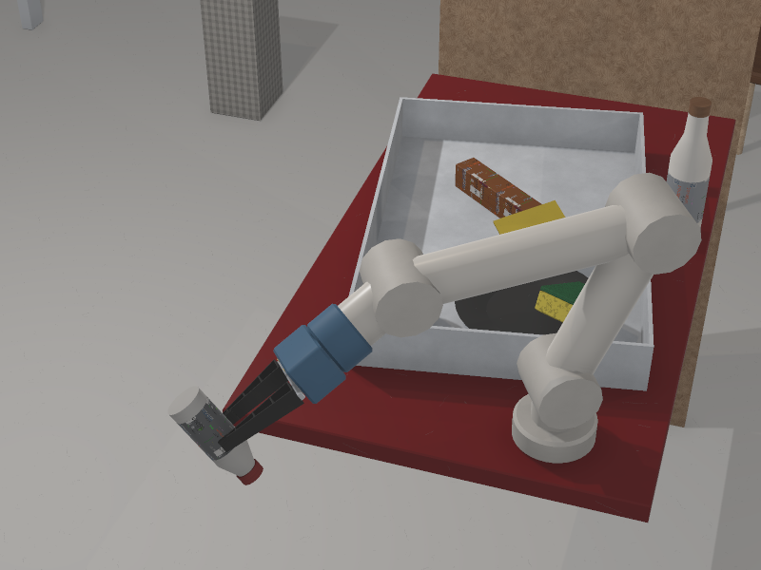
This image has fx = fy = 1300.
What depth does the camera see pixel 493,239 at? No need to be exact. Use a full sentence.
From where the picture was taken, pixel 493,239 is about 5 ft away.
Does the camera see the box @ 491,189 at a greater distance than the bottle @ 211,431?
yes
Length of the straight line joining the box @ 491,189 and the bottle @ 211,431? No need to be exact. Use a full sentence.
The distance from the box @ 491,189 to the bottle @ 211,431 is 2 ft.
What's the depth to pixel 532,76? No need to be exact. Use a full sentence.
Looking through the camera, pixel 532,76 is about 8 ft away.
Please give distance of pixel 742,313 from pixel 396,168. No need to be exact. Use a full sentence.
The real-world distance between pixel 742,313 and pixel 396,168 is approximately 4 ft.
